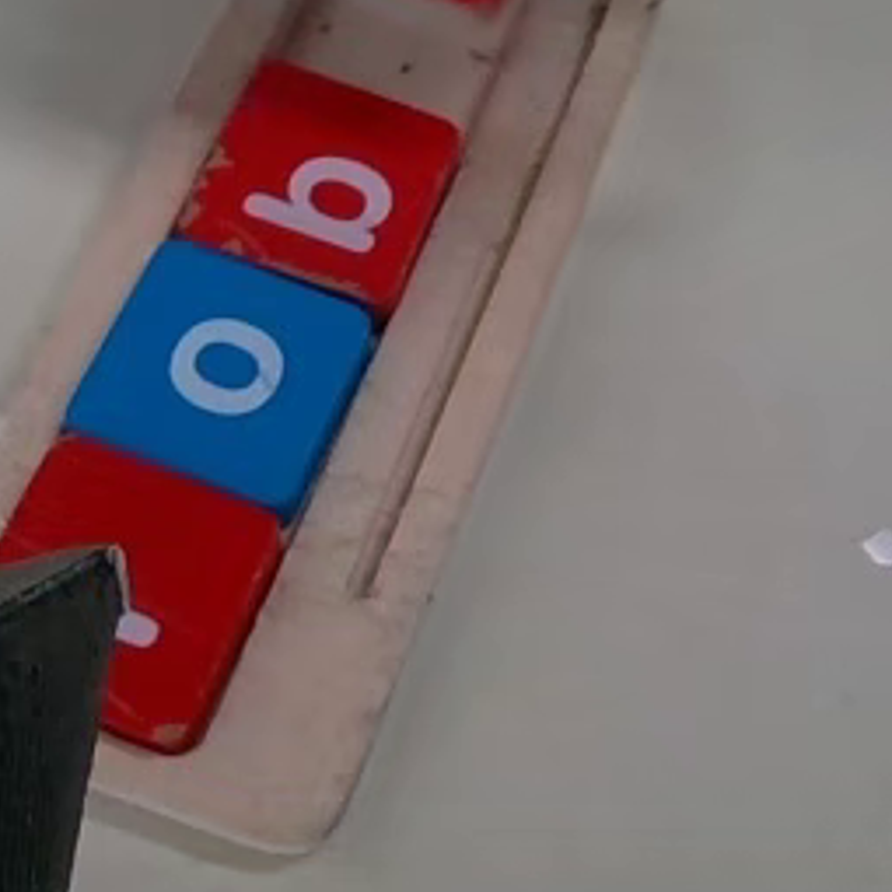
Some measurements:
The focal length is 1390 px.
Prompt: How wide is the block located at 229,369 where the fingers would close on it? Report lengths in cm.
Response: 3 cm or so.

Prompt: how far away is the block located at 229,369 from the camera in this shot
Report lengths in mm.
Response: Close to 175 mm.

